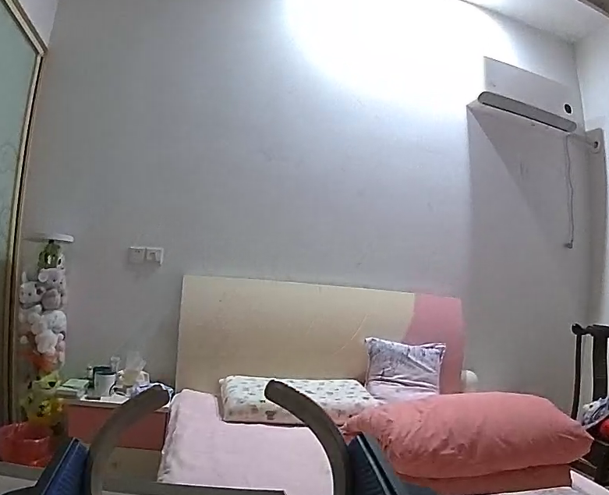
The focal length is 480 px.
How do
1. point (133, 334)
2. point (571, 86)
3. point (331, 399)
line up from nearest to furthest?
point (331, 399)
point (133, 334)
point (571, 86)

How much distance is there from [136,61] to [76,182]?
76.0 cm

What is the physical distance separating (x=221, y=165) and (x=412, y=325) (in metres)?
1.278

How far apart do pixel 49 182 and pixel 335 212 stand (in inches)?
58.91

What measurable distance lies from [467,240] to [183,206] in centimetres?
157.4

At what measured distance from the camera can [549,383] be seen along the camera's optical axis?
2.687 m

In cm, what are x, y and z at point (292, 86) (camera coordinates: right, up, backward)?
(-4.0, 88.7, -256.0)

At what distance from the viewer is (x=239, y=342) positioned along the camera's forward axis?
225.7cm

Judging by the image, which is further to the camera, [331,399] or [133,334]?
[133,334]

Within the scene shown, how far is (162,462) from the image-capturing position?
4.466 feet

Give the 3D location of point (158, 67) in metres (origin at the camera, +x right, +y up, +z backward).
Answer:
(-0.750, 1.007, -2.423)

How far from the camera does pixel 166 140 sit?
238.1 centimetres

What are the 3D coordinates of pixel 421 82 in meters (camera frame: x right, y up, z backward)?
(0.726, 1.002, -2.740)

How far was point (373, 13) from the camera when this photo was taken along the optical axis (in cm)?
274.2

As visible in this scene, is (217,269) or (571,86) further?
(571,86)

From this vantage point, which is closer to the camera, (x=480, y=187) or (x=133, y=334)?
(x=133, y=334)

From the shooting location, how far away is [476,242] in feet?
8.788

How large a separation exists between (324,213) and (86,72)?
150.8 centimetres

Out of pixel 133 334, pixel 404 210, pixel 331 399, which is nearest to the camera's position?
pixel 331 399

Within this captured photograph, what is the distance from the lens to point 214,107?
2455mm

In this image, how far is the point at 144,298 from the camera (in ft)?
7.410

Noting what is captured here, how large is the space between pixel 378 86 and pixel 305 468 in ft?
6.916

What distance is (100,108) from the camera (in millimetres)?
2331
